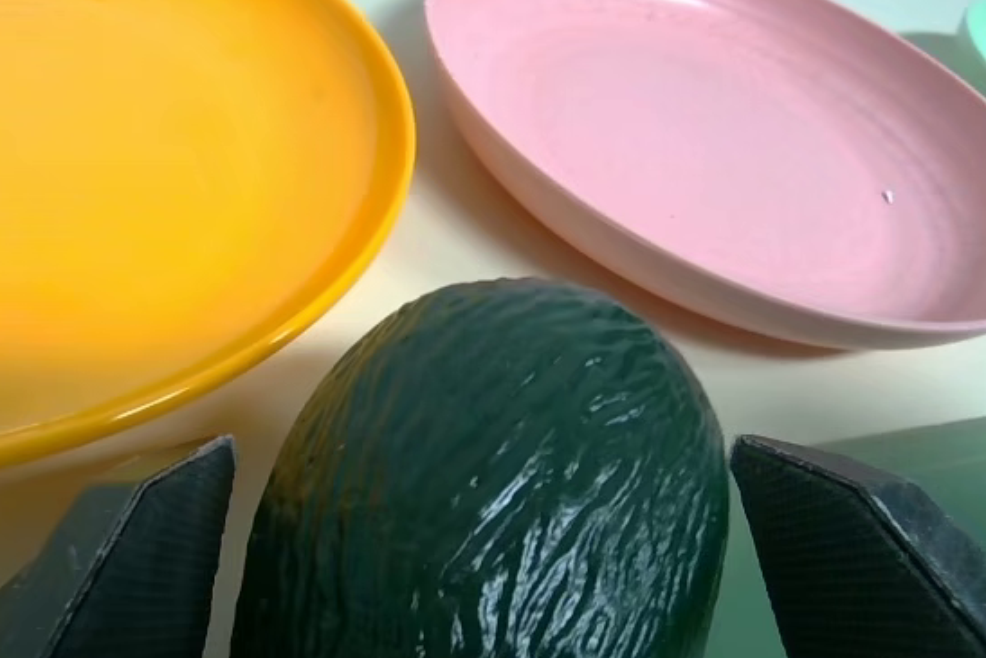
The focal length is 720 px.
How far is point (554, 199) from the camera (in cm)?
16.2
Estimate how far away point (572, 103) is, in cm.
22.0
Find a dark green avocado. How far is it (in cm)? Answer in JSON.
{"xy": [485, 550], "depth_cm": 6.6}
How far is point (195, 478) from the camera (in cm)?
8.5
